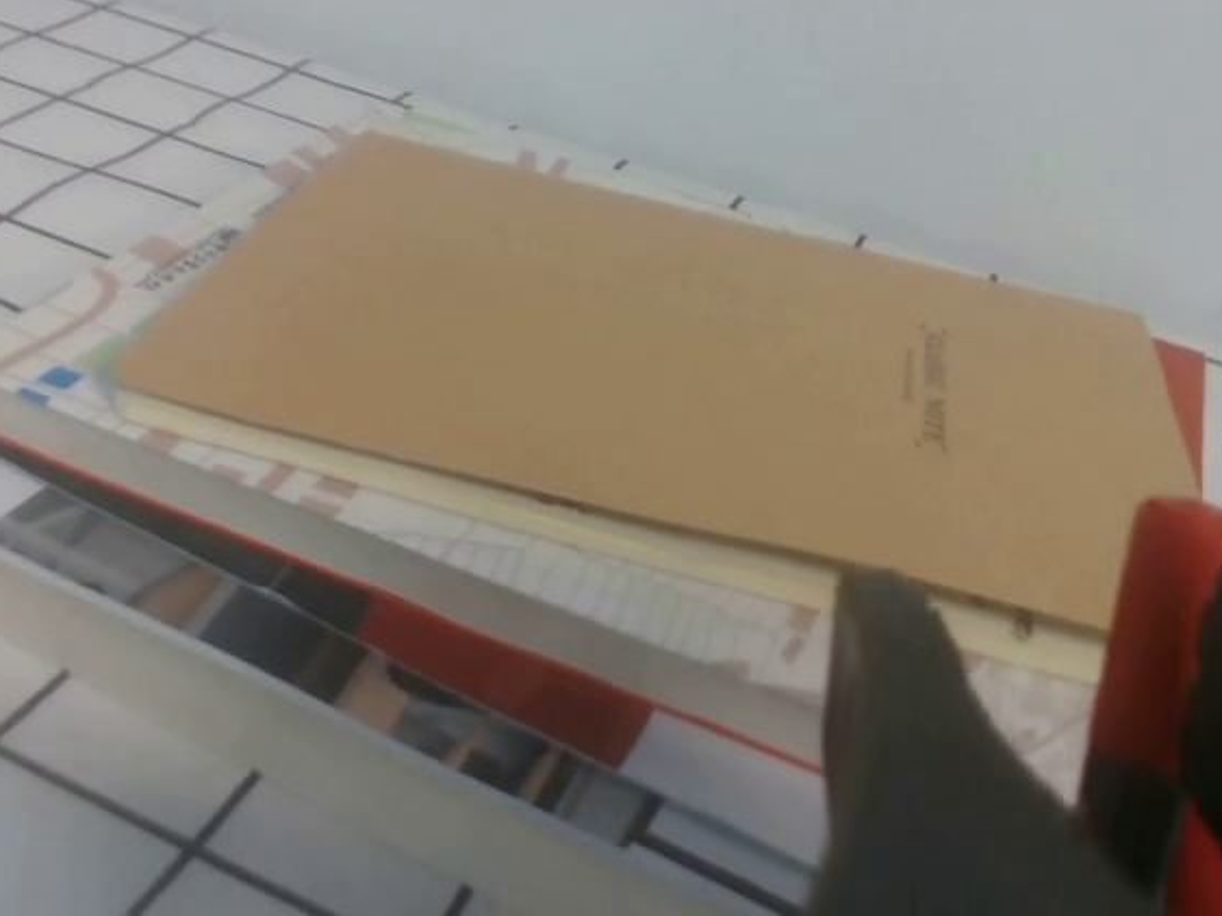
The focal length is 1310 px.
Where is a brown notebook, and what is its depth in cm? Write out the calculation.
Position in the image: (621, 352)
Opposite edges: (230, 252), (1187, 496)
Size in pixels = sqrt((1187 - 230)^2 + (496 - 252)^2) = 988 px
Physical size ≈ 20.9 cm
Depth = focal length * physical size / size in pixels = 1310 * 20.9 / 988 = 27.7 cm
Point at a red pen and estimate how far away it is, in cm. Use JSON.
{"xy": [1166, 632], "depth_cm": 12.9}
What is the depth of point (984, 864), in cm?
7.0
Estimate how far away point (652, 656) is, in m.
0.224
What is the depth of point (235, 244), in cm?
29.4
